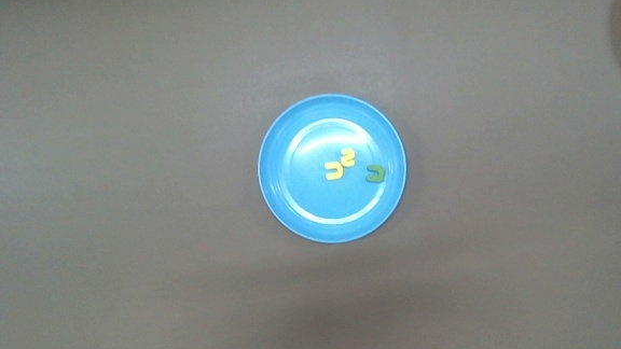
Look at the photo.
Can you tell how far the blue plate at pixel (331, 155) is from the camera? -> 57.5 centimeters.
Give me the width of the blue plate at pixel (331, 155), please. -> 19.7 centimeters.
